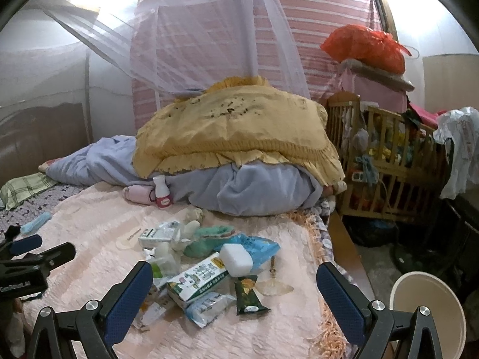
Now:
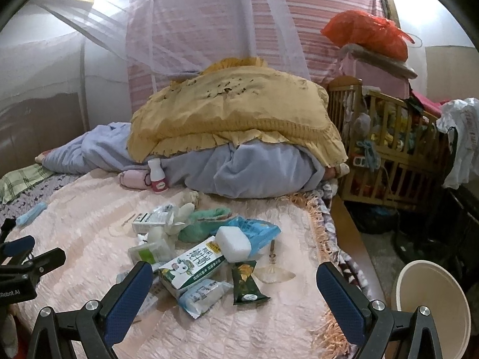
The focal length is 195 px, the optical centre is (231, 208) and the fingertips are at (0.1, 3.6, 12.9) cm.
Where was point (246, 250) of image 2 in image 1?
[248, 265]
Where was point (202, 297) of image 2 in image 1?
[208, 308]
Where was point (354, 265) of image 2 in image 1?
[349, 279]
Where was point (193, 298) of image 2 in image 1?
[199, 309]
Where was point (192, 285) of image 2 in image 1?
[198, 297]
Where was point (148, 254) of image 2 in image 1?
[155, 268]
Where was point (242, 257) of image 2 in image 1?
[244, 272]
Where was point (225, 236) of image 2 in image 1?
[229, 252]
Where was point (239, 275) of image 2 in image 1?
[242, 288]
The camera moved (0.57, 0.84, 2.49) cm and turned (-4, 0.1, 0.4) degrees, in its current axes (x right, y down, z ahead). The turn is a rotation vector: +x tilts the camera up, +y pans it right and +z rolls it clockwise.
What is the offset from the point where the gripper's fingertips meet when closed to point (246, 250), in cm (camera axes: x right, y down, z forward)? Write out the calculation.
Same point in image 1: (248, 265)
Lens distortion: small
Corrected for the turn = (248, 265) rotated by (4, -0.1, -0.4) degrees = (248, 250)
Parallax in x = 248 - 246 = 2 px, too small to triangulate
Depth: about 29.4 cm
Right of the camera: about 2.3 cm
Down from the camera: about 6.5 cm
Offset = (right, down, depth) - fingertips = (2.3, 6.5, 29.4) - (0.1, 3.6, 12.9) = (2.2, 2.9, 16.5) cm
If I closed now, would that point be between the fingertips? no
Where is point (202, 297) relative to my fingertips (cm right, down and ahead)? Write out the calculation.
Same point in image 1: (208, 308)
Lens distortion: too large to triangulate
Depth: about 24.4 cm
Right of the camera: about -3.9 cm
Down from the camera: about 12.1 cm
Offset = (right, down, depth) - fingertips = (-3.9, 12.1, 24.4) - (0.1, 3.6, 12.9) = (-4.0, 8.5, 11.5) cm
If I closed now, would that point be between the fingertips? no
